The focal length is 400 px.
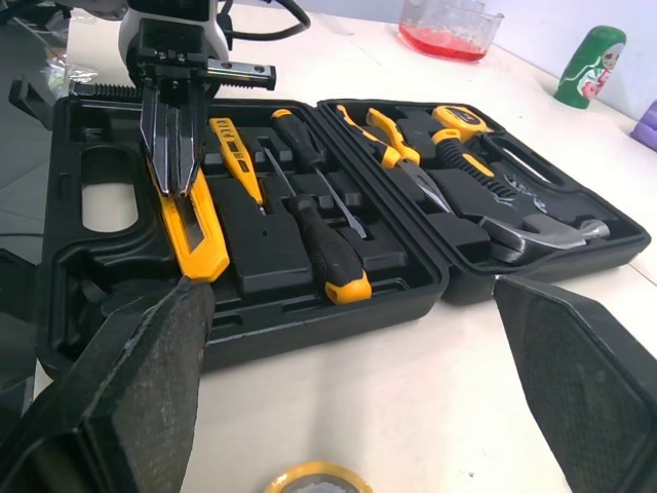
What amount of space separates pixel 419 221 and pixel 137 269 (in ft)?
0.519

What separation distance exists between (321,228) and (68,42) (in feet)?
1.291

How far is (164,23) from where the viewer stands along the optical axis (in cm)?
21.9

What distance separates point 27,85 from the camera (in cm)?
24.1

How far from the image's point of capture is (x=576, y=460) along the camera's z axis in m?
0.069

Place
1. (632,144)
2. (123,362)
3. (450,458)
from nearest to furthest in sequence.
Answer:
(123,362)
(450,458)
(632,144)

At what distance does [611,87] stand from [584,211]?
51.2cm

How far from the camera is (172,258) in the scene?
19.7cm

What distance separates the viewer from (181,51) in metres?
0.220

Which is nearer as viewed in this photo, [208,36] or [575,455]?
[575,455]

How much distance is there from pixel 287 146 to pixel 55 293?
18.9cm

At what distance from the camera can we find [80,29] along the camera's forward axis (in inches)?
18.26

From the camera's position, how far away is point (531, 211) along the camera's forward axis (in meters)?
0.296

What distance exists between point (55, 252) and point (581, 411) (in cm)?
19.5

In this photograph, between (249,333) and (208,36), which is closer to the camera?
(249,333)

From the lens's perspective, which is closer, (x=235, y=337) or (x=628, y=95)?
(x=235, y=337)

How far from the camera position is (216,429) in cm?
15.3

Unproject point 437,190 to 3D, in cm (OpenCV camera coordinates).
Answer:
(8.0, -4.1, 29.0)

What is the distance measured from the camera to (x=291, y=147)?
303 mm

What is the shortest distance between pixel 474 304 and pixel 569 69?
0.593 m

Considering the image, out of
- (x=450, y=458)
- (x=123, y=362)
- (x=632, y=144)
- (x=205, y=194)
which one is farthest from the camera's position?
(x=632, y=144)

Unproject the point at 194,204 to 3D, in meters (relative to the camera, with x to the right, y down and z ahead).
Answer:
(-0.070, -0.023, 0.216)

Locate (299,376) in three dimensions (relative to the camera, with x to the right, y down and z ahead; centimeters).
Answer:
(-1.2, 5.6, 17.6)
